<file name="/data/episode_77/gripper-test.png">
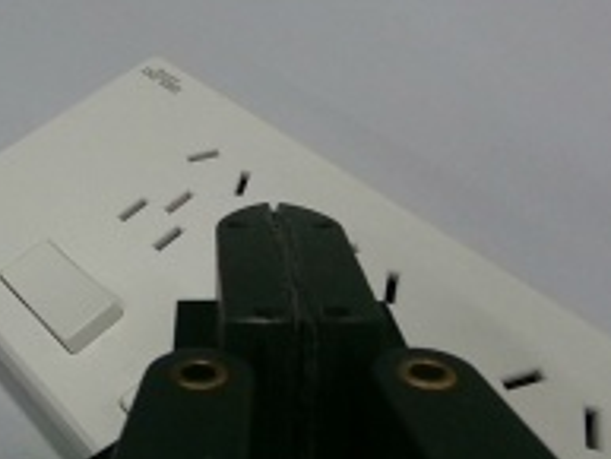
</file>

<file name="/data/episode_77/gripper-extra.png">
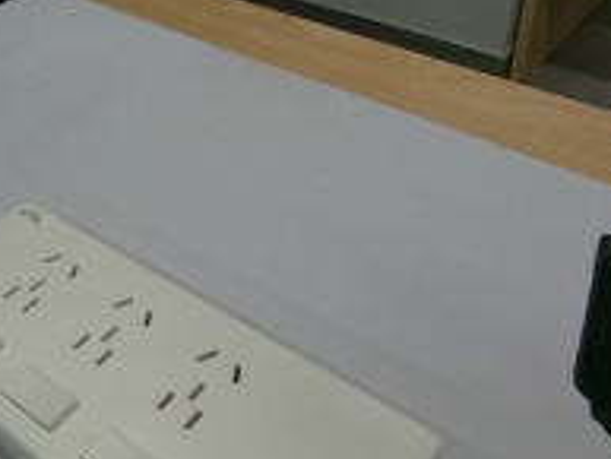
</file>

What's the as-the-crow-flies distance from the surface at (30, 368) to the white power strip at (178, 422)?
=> 61 mm.
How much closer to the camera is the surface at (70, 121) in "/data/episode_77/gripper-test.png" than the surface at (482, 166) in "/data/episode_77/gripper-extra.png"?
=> 192 mm.
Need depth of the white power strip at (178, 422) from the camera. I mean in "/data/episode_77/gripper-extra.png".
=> 229 mm.
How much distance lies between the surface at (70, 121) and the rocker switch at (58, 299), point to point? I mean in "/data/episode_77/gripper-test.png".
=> 58 mm.
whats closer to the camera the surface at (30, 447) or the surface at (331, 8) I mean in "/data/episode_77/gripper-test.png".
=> The surface at (30, 447).
